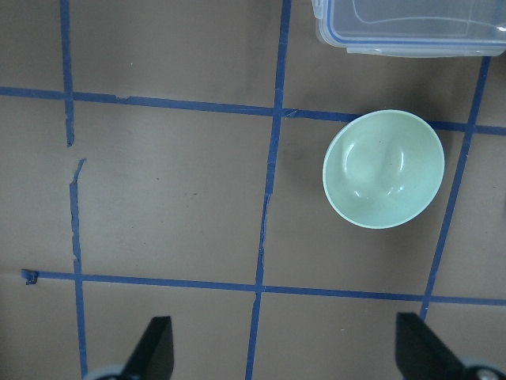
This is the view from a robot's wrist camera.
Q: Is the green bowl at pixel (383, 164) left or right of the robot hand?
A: Right for the green bowl at pixel (383, 164).
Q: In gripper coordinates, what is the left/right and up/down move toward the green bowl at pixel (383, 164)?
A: The gripper should go 147 mm to the right and 56 mm up.
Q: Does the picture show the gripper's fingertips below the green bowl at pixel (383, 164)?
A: Yes.
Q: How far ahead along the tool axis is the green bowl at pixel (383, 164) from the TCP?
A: It's 304 mm.
